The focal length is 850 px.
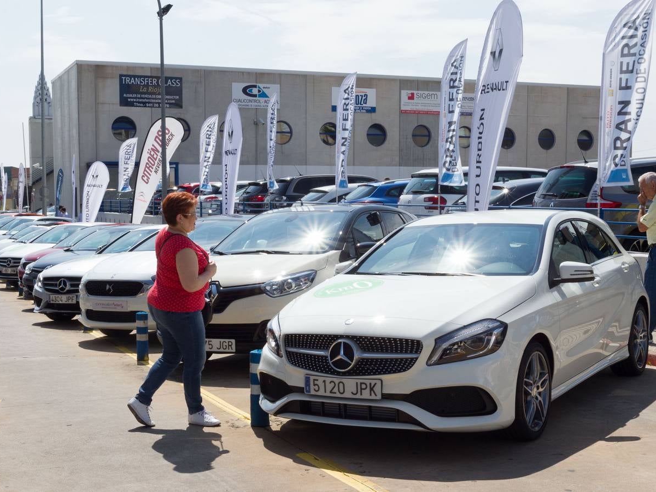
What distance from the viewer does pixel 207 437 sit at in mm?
6015

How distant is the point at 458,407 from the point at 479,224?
6.95ft

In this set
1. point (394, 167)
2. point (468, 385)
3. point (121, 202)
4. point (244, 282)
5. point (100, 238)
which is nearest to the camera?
point (468, 385)

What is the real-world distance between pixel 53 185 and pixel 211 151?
1692 inches

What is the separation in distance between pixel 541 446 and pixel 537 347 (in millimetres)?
652

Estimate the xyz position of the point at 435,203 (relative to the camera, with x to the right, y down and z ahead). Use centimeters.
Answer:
(255, -100, 2000)

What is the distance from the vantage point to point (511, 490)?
15.5 feet

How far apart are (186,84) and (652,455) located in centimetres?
4563

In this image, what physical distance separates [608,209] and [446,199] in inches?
356

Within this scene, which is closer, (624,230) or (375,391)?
(375,391)

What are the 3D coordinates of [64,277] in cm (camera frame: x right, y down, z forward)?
(-382, 46, 1244)

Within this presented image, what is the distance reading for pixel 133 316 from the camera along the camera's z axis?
10.4 metres

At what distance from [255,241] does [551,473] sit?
17.0 ft

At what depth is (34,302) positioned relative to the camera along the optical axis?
14.0 m

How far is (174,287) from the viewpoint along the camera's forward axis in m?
5.99

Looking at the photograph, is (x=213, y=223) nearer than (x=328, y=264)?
No

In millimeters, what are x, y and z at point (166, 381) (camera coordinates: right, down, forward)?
(-1555, 1303, 8228)

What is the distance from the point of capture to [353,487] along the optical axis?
4.83m

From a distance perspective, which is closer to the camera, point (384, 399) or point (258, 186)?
point (384, 399)

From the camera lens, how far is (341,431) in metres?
6.13

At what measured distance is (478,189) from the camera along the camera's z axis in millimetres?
12146

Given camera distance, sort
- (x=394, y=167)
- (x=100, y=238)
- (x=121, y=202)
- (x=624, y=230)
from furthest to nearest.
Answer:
1. (x=394, y=167)
2. (x=121, y=202)
3. (x=100, y=238)
4. (x=624, y=230)

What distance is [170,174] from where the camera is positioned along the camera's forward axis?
48.7 meters
